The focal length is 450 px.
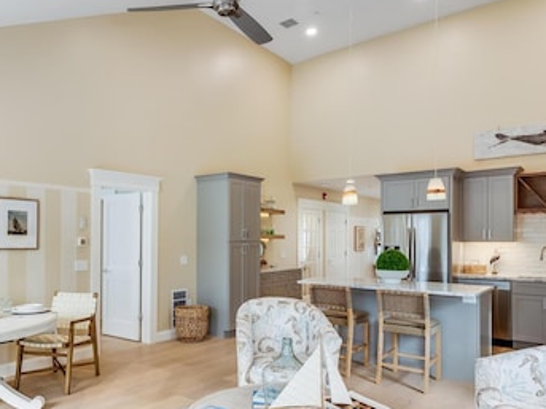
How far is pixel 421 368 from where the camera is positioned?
15.0ft

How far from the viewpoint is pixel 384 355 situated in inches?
175

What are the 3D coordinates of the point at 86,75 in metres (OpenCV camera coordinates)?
(-2.13, -1.45, 4.97)

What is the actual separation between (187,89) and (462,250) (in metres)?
4.49

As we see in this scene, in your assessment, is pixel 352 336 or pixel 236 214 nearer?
pixel 352 336

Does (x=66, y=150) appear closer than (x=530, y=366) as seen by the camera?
No

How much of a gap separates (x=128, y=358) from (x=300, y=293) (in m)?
4.07

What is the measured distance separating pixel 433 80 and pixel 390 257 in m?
3.45

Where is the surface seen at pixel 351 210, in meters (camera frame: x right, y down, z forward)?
(1.61, 0.17, 9.91)

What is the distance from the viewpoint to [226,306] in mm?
5978

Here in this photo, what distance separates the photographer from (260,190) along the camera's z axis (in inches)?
266

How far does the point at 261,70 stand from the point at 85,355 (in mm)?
5329

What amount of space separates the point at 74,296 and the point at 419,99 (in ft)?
18.5

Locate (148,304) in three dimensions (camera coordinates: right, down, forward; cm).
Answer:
(-162, 130, 551)

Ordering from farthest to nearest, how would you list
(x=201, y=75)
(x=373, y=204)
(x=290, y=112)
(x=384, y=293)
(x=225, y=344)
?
(x=373, y=204)
(x=290, y=112)
(x=201, y=75)
(x=225, y=344)
(x=384, y=293)

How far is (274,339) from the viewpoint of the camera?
3.46 m

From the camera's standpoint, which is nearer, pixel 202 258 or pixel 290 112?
pixel 202 258

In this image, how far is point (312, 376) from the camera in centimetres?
193

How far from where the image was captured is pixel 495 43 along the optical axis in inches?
262

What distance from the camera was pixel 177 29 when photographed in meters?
6.20

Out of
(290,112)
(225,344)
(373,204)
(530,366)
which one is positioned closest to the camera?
(530,366)

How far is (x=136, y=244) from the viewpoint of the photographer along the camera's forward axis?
5.65 metres

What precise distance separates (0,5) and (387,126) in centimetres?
550
